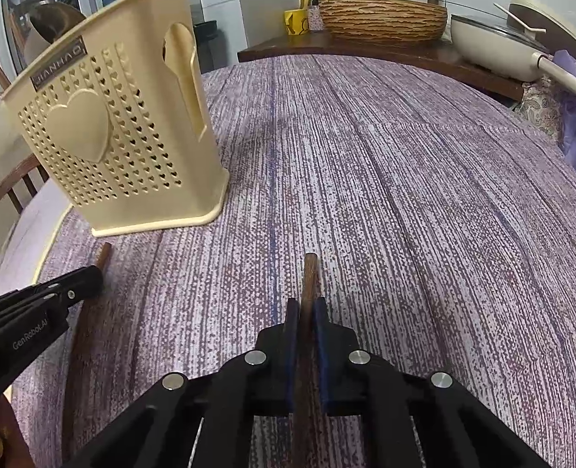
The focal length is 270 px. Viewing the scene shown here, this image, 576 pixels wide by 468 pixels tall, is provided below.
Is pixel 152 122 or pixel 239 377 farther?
pixel 152 122

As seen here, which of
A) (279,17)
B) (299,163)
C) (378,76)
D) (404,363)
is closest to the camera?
(404,363)

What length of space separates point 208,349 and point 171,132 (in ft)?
0.383

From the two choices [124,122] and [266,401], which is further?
[124,122]

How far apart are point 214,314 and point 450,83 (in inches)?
18.62

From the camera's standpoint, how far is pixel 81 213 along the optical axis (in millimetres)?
175

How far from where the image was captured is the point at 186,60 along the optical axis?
0.433 ft

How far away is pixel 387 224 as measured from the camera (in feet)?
0.531

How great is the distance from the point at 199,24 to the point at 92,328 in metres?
0.847

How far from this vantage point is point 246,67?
0.458 meters

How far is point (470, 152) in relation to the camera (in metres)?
0.204

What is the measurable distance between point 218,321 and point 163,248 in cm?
7.3

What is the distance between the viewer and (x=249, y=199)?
193mm

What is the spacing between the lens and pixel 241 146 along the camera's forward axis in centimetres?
24.4

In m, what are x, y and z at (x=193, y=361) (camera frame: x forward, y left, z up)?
(0.121, 0.050, -0.065)

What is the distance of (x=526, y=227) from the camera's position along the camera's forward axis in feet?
0.461

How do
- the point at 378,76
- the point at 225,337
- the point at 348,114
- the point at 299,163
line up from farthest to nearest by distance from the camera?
the point at 378,76 > the point at 348,114 > the point at 299,163 > the point at 225,337

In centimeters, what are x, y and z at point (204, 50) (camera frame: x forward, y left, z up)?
(68.2, 27.9, 58.9)

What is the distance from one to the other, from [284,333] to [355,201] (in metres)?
0.116

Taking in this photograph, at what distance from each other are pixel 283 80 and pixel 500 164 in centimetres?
32.6

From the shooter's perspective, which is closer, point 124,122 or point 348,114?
point 124,122

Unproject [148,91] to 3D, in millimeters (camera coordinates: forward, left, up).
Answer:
(106, 70, 70)

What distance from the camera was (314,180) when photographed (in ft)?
0.646
